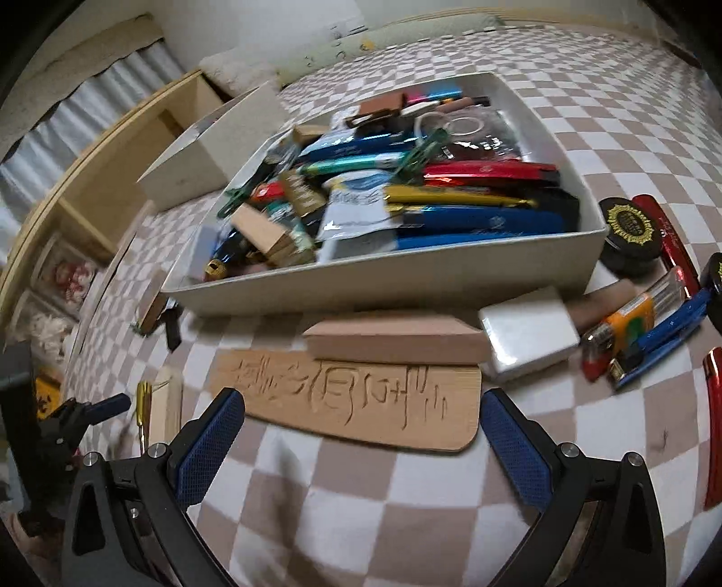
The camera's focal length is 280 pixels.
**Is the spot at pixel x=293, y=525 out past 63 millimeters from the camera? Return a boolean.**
True

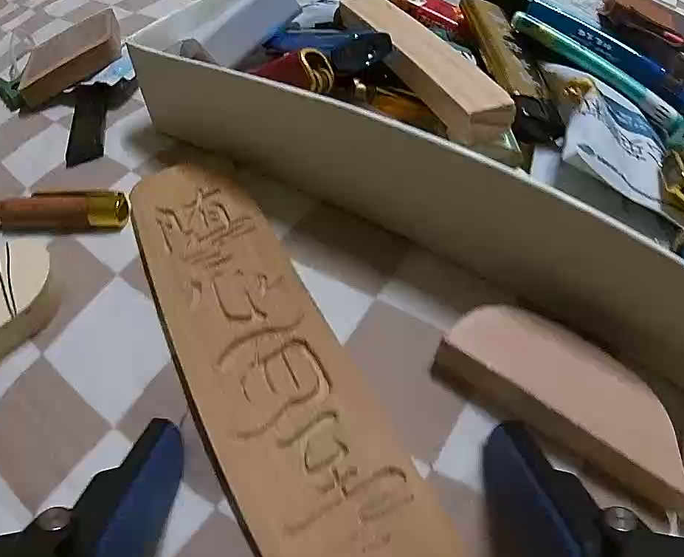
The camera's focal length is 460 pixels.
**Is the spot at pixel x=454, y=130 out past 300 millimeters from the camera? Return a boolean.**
False

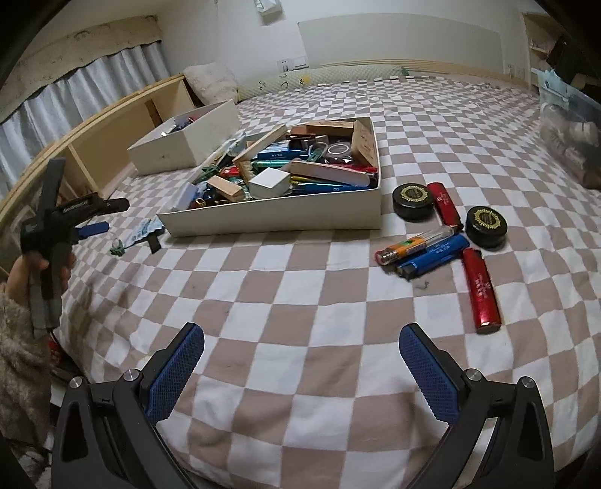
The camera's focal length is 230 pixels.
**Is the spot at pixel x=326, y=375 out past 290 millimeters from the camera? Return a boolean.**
False

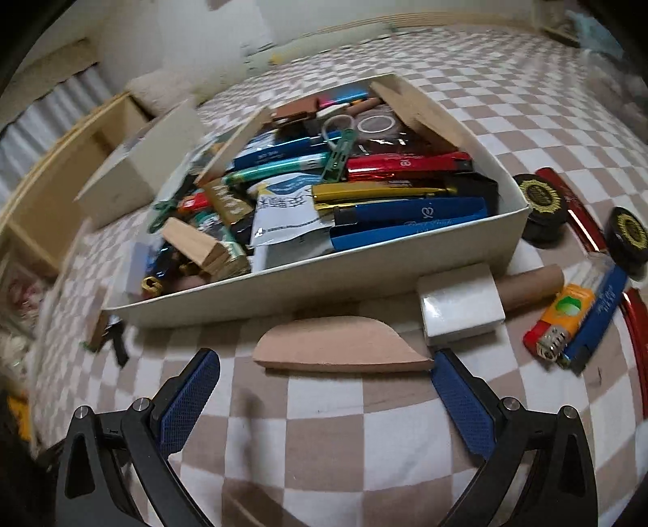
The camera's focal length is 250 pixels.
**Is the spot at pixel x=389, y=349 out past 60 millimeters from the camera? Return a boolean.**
True

